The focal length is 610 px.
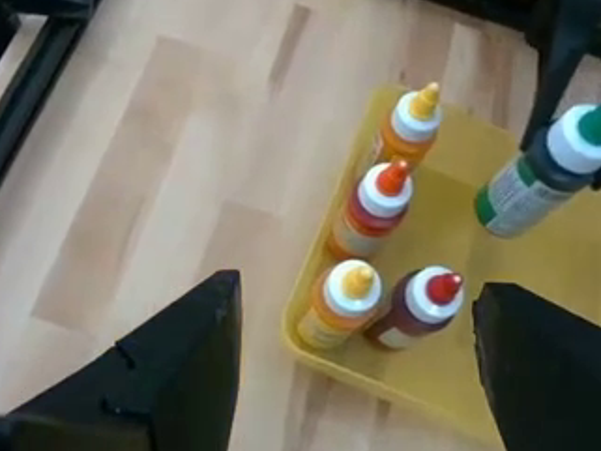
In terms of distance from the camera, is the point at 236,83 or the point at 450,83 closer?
the point at 236,83

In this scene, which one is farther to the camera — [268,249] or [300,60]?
[300,60]

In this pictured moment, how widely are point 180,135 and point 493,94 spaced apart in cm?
24.9

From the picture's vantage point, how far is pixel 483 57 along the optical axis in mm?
491

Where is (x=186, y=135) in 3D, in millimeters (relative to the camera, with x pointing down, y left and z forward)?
(-64, 80, 427)

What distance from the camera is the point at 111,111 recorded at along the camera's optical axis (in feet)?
1.393

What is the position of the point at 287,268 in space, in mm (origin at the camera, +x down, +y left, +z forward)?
(28, 9, 405)

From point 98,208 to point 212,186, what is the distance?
0.076 metres

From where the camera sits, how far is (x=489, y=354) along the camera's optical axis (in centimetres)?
10.0

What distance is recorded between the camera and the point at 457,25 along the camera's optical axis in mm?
499

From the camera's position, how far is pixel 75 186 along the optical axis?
0.402m

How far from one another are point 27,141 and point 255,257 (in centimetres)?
17.3

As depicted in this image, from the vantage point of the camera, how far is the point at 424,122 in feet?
1.135

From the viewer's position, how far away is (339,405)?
1.245 feet

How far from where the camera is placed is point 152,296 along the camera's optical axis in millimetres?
386

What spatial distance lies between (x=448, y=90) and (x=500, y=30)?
84 millimetres

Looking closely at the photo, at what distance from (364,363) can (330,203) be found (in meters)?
0.106

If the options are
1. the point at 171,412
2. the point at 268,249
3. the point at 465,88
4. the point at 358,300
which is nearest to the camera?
the point at 171,412

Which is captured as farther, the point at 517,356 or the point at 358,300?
the point at 358,300

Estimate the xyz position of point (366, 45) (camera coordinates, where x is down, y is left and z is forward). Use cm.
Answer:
(-14.4, -5.2, 47.7)

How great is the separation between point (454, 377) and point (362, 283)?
0.448 ft

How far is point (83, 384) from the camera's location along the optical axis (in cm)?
6.6

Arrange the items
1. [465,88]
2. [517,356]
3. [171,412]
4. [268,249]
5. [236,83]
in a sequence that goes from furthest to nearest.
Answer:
[465,88] > [236,83] > [268,249] > [517,356] > [171,412]
